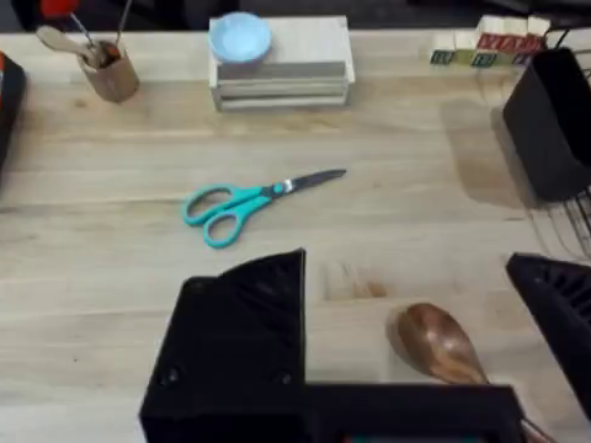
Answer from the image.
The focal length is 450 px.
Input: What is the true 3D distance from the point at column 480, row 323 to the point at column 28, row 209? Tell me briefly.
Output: Around 55.3 centimetres.
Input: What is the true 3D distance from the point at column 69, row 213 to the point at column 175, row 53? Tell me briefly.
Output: Around 26.9 centimetres.
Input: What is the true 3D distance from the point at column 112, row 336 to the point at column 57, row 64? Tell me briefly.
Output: Around 39.1 centimetres.
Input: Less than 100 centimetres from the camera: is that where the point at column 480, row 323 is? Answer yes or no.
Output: Yes.
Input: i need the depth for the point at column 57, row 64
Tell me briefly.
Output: The point at column 57, row 64 sits about 63.3 centimetres away.
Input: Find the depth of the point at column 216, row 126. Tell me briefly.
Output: The depth is 60.1 centimetres.
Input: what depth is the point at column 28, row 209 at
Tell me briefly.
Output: Roughly 55.0 centimetres.
